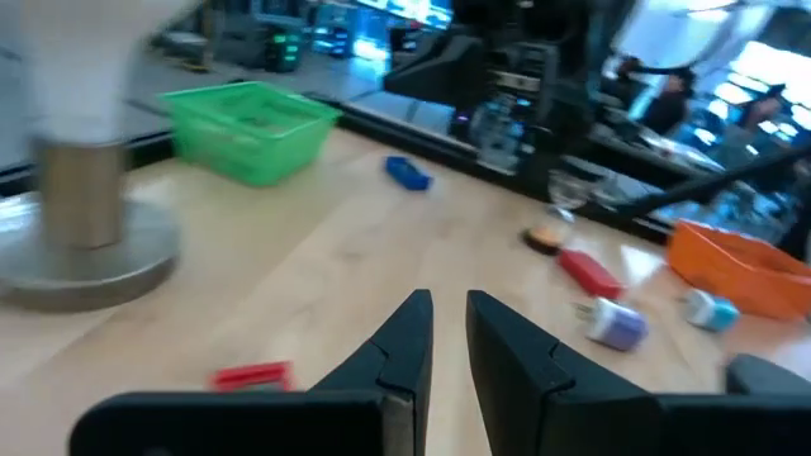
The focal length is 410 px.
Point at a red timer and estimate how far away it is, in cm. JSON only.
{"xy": [260, 378], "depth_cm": 19.1}
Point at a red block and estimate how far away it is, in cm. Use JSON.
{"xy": [587, 271], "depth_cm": 39.4}
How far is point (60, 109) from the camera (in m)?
0.186
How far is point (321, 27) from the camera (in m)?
4.519
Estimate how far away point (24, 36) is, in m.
0.166
